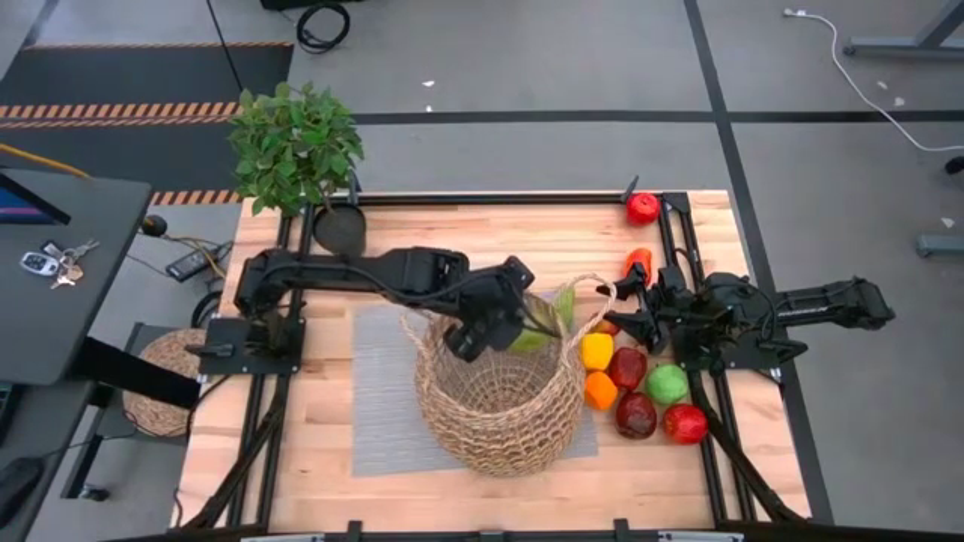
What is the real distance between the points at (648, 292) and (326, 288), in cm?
55.1
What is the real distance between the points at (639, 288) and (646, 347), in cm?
11.7
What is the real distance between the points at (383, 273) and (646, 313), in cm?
44.6
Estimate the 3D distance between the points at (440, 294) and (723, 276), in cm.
46.9
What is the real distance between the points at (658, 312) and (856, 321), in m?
0.360
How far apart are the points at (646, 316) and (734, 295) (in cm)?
13.9
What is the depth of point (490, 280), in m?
0.609
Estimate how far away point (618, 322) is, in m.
0.817
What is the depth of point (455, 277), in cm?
63.7
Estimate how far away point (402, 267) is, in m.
0.617
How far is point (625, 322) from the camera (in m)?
0.814
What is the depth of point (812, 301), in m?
0.832
